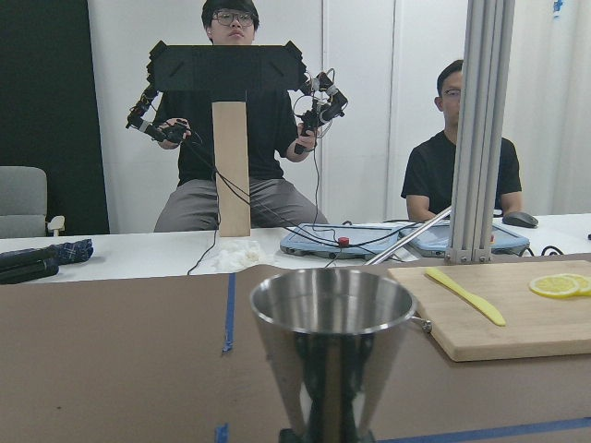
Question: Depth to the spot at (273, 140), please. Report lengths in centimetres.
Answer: Maybe 173.0 cm.

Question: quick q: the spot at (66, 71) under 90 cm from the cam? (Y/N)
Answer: N

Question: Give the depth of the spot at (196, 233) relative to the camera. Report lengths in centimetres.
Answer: About 133.9 cm.

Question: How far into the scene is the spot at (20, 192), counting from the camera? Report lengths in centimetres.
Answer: That's 213.4 cm.

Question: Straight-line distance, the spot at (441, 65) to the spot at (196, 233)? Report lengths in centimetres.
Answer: Just about 197.9 cm.

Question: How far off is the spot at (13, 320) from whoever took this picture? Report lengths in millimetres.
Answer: 547 mm or so.

